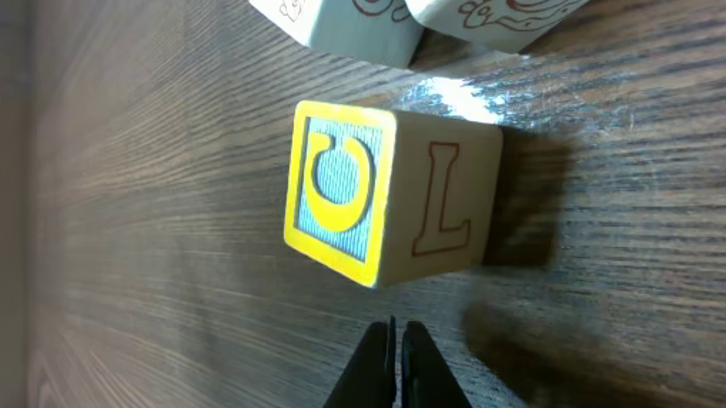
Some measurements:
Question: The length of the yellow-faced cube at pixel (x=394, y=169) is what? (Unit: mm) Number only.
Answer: 40

